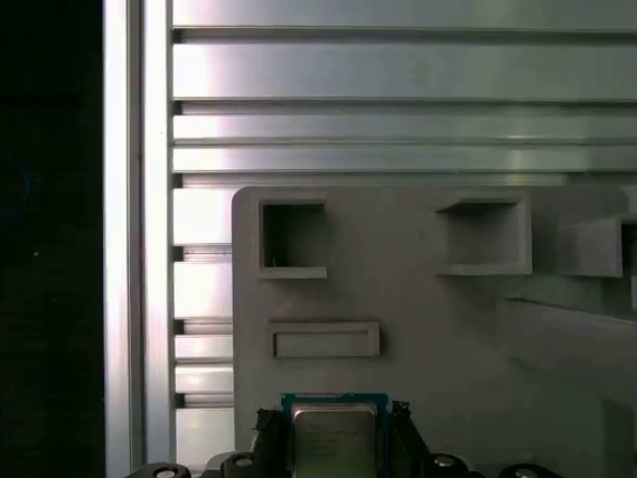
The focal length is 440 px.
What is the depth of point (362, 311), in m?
0.24
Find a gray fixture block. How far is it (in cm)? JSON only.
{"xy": [618, 245], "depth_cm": 20.1}
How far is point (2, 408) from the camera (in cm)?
106.2
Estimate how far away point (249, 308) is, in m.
0.23
